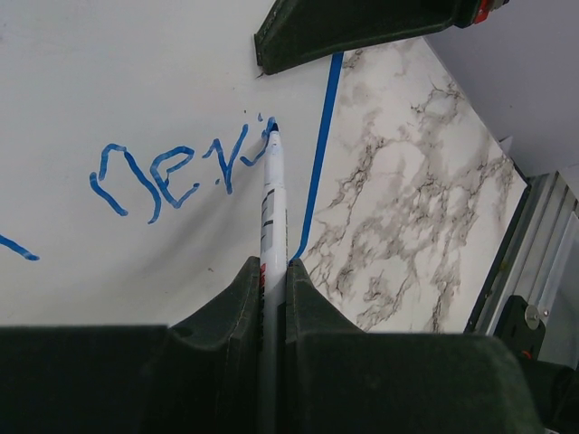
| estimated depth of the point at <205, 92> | 13 cm |
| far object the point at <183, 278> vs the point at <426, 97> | the point at <426, 97> |
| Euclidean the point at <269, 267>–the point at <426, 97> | 36 cm |
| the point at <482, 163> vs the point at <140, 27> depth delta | 34 cm |
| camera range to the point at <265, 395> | 9 cm |
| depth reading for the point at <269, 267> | 12 cm |
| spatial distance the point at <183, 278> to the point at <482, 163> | 40 cm |
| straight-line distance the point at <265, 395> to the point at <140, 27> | 11 cm |
